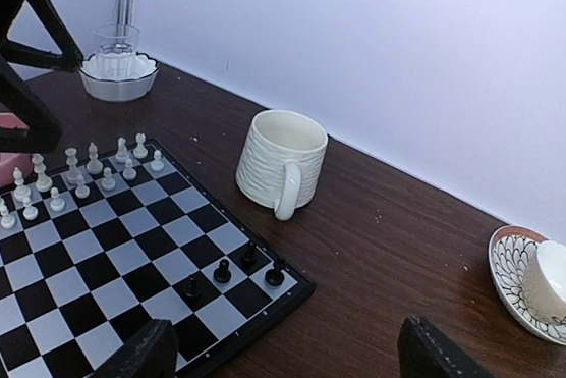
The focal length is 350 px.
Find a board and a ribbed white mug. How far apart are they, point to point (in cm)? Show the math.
Board: at (61, 285), depth ≈ 23.4 cm
Ribbed white mug: at (281, 160), depth ≈ 36.8 cm
Offset in the image plane ≈ 21.1 cm
Depth offset = 36.8 - 23.4 = 13.4 cm
Total distance = sqrt(offset in the image plane^2 + depth offset^2) = sqrt(21.1^2 + 13.4^2) = 25.0 cm
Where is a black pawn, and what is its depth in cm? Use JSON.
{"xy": [274, 277], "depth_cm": 30.0}
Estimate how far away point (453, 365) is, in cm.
6.3
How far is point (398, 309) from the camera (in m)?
0.321
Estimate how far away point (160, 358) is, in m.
0.082
